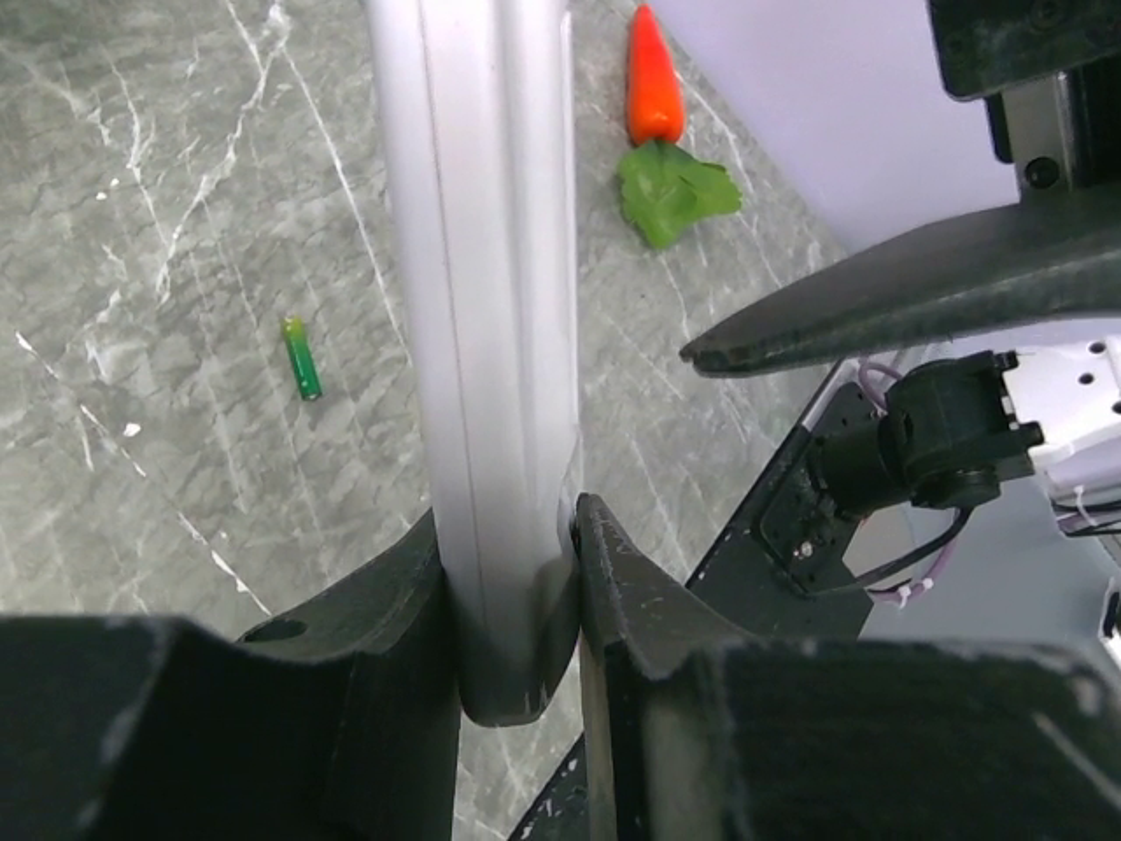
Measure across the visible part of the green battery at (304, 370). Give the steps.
Real span ~ 4.4 cm
Edges: (290, 318), (312, 399)
Span in pixels = sqrt((312 - 290)**2 + (399 - 318)**2) = 84 px
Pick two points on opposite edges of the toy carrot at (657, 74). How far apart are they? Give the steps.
Real span ~ 3.7 cm
Edges: (629, 74), (675, 74)
Span in pixels = 675 - 629 = 46 px
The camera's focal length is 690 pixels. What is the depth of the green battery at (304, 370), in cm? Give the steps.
Depth = focal length * real span / span in pixels = 690 * 4.4 / 84 = 36.1 cm
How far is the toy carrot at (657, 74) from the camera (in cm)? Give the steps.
Depth = focal length * real span / span in pixels = 690 * 3.7 / 46 = 55.5 cm
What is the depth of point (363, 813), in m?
0.070
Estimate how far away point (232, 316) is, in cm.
34.0
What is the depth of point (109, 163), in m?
0.336
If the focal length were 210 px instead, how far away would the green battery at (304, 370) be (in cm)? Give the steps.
Depth = focal length * real span / span in pixels = 210 * 4.4 / 84 = 11.0 cm
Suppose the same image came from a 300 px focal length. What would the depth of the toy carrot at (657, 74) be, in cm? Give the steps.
Depth = focal length * real span / span in pixels = 300 * 3.7 / 46 = 24.1 cm
